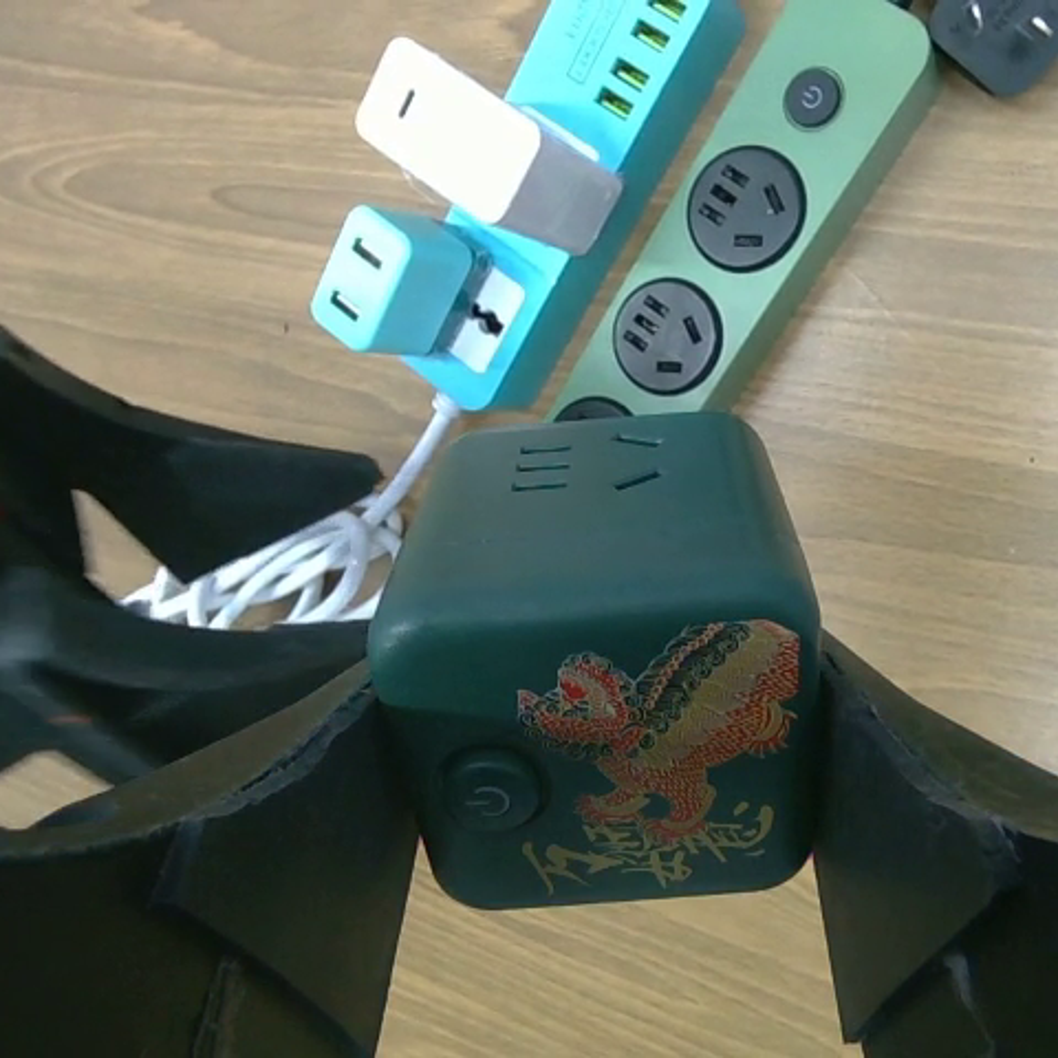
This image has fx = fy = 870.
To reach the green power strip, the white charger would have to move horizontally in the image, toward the right.
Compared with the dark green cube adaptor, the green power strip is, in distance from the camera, farther.
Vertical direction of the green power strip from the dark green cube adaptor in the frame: up
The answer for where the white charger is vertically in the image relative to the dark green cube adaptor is up.
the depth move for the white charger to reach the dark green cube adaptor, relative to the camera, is closer
